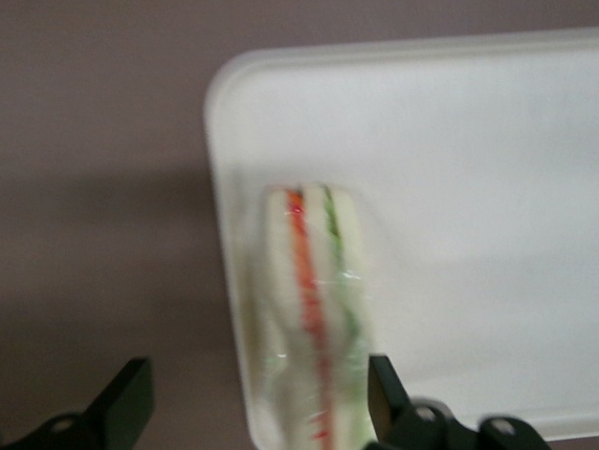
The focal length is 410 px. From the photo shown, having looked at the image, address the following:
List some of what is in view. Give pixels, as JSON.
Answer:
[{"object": "tray", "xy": [482, 204]}]

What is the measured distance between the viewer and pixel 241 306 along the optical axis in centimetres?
25.9

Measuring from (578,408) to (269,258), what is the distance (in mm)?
257

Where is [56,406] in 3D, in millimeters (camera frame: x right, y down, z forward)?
(-161, 120, 274)

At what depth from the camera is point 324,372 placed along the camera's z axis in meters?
0.184

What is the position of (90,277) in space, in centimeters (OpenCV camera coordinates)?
(-12.9, 3.2, 25.6)

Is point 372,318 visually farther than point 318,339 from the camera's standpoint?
Yes

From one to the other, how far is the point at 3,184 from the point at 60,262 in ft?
0.179

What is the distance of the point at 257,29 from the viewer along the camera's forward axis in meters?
0.226

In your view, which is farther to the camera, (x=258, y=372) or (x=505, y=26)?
(x=258, y=372)

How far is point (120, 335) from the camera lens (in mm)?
264

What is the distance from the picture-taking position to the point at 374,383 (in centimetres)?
13.4

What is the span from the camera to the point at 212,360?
268mm

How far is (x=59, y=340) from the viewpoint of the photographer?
0.866 ft

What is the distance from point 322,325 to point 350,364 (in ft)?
0.075

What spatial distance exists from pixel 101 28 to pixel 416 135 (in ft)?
0.610

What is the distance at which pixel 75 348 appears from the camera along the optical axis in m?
0.265

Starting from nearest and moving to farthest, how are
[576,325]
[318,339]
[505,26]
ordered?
[318,339]
[505,26]
[576,325]
